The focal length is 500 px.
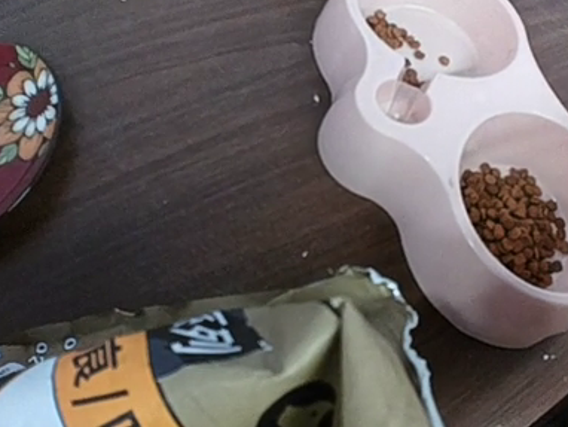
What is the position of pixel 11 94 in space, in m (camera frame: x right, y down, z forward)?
(-0.193, -0.084, 0.312)

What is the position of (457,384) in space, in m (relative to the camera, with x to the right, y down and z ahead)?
(0.099, 0.100, 0.267)

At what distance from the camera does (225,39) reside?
13.94 inches

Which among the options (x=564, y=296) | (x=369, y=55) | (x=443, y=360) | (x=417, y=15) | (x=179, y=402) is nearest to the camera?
(x=179, y=402)

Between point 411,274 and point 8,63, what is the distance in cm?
31.4

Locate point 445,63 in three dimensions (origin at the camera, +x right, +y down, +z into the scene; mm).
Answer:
(119, -115, 352)

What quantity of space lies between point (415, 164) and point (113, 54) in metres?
0.228

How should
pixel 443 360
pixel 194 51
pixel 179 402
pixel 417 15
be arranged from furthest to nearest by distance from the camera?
pixel 417 15
pixel 194 51
pixel 443 360
pixel 179 402

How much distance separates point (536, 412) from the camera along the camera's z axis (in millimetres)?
262

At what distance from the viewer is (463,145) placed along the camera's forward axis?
273 mm

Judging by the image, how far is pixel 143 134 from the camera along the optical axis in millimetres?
316

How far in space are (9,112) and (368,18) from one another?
266 millimetres

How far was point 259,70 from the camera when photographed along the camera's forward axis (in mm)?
345

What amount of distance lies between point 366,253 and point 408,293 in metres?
0.035

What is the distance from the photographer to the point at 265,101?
0.334 metres

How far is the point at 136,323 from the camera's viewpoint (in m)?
0.264

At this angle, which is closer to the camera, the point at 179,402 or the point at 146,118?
the point at 179,402

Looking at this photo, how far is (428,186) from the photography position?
27.0 cm

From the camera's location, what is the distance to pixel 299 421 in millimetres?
93

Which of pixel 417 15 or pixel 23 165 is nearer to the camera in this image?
pixel 23 165

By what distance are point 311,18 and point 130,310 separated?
0.252 meters

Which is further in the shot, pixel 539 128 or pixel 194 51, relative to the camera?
pixel 194 51

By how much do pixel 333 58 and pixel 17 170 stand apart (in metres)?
0.221
